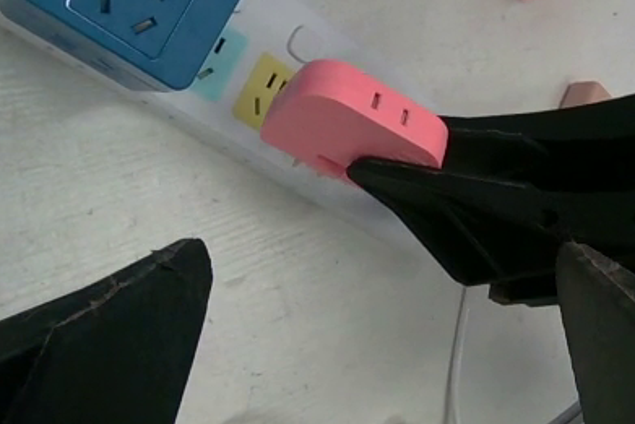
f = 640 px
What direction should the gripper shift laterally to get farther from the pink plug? right
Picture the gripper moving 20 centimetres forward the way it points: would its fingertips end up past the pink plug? yes
